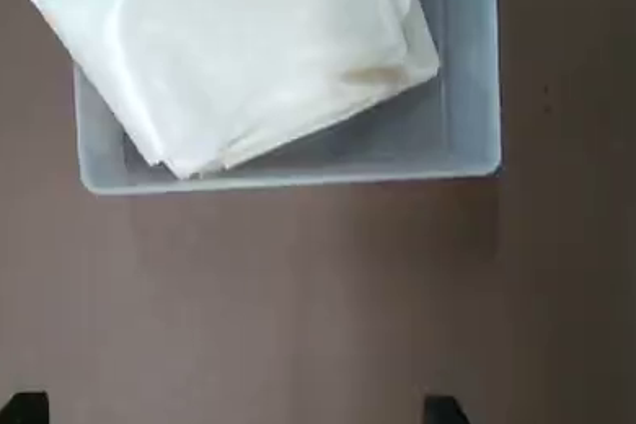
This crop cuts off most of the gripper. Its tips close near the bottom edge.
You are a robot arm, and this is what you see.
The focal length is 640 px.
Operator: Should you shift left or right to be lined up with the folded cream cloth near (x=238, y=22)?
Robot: Left.
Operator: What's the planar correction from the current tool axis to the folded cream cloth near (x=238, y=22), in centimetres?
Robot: Left by 2 centimetres, up by 14 centimetres.
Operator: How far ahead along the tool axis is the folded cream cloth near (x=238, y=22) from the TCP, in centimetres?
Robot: 34 centimetres.
